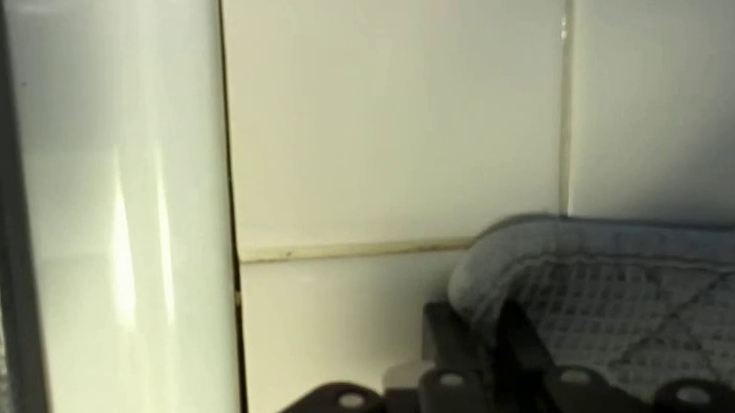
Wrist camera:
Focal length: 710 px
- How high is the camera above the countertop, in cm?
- About 16.6cm
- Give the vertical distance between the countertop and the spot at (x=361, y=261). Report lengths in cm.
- About 0.0cm
